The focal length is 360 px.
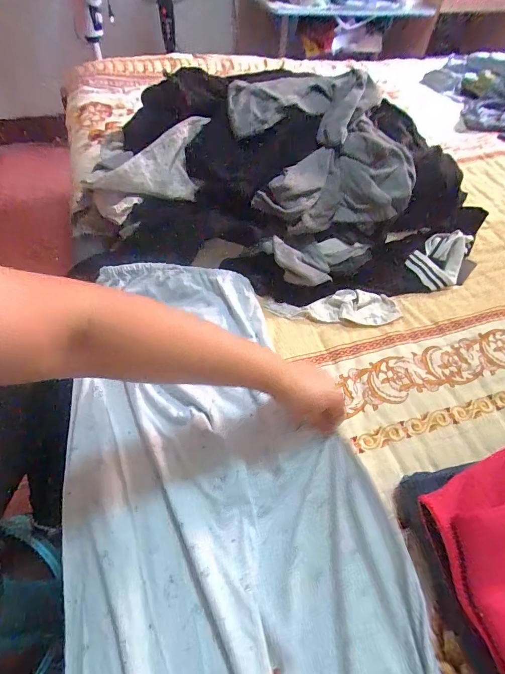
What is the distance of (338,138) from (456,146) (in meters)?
0.567

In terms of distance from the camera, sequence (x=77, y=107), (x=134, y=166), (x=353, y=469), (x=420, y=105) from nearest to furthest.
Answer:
(x=353, y=469) < (x=134, y=166) < (x=77, y=107) < (x=420, y=105)

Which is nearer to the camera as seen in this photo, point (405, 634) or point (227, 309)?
point (405, 634)

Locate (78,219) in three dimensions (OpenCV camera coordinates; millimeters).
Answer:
(-346, -232, 711)

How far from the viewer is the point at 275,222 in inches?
24.92

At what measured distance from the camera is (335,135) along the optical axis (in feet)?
2.190

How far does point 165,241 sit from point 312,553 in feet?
1.929

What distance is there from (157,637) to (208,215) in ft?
2.037

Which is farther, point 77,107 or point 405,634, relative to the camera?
point 77,107

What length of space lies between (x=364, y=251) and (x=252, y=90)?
36.9 centimetres

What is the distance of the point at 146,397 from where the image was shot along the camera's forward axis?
49.6 cm

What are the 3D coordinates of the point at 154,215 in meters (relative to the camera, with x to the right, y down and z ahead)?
(-0.184, -0.227, 0.671)

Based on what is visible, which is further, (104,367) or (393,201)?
(393,201)

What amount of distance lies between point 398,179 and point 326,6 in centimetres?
154.0

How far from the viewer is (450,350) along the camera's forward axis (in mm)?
587

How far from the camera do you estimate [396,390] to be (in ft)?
1.780

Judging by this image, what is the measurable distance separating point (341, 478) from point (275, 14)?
6.511 feet

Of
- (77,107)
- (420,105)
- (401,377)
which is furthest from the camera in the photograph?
(420,105)

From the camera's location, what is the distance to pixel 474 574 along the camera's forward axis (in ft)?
1.159

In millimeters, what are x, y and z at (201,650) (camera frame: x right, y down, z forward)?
(-50, 309, 355)

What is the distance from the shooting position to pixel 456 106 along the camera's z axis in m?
1.173

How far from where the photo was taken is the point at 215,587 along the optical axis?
37.2 centimetres

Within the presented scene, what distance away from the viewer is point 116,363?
0.322 metres
